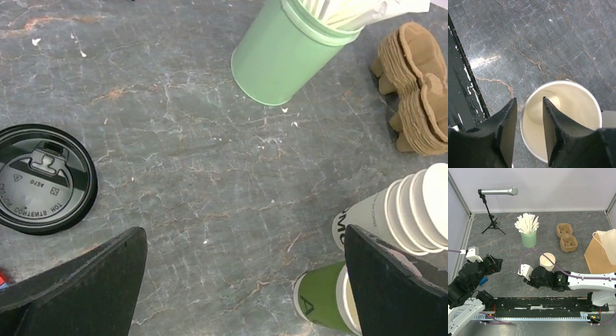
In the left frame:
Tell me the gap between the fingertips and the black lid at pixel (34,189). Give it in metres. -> 0.241
